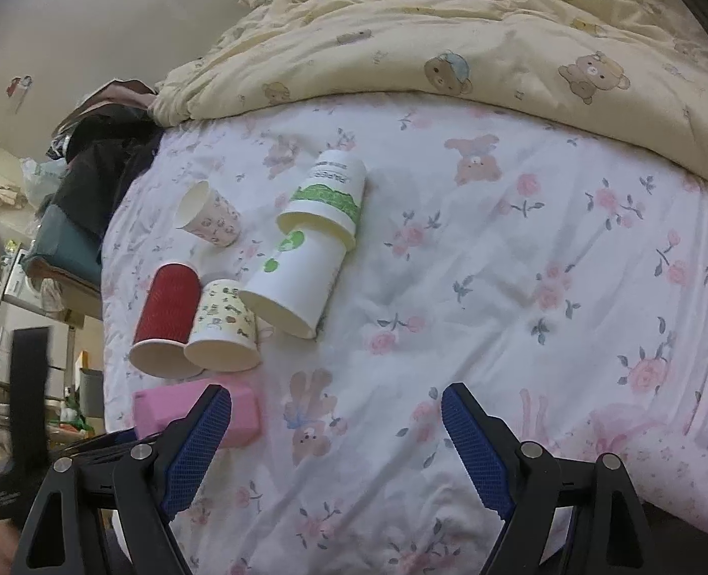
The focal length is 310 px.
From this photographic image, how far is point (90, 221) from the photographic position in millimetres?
545

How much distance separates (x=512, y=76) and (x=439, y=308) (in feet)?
0.77

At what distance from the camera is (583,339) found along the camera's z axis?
156 millimetres

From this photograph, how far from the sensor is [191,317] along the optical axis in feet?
0.98

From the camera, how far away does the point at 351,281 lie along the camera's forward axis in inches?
10.54

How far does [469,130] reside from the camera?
259 millimetres

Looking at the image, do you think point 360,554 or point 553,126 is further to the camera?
point 553,126

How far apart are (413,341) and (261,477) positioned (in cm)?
17.7

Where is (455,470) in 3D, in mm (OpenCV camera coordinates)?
(67, 116, 166)

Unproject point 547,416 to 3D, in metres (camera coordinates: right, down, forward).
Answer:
(0.118, 0.075, 0.148)

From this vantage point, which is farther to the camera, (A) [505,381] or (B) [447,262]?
(B) [447,262]

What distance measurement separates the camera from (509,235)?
21.1cm

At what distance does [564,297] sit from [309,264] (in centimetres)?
18.8

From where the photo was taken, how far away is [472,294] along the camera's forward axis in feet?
0.69

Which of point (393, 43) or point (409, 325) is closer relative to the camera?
point (409, 325)

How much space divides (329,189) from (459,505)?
25.5cm

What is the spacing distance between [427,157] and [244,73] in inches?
15.97

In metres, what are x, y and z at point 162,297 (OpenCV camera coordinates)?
(-0.207, 0.009, 0.290)

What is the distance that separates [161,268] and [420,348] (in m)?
0.31

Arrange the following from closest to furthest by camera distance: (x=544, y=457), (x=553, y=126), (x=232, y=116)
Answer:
1. (x=544, y=457)
2. (x=553, y=126)
3. (x=232, y=116)

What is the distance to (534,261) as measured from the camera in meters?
0.20

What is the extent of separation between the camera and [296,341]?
267 mm

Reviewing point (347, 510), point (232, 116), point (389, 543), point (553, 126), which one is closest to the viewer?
point (389, 543)
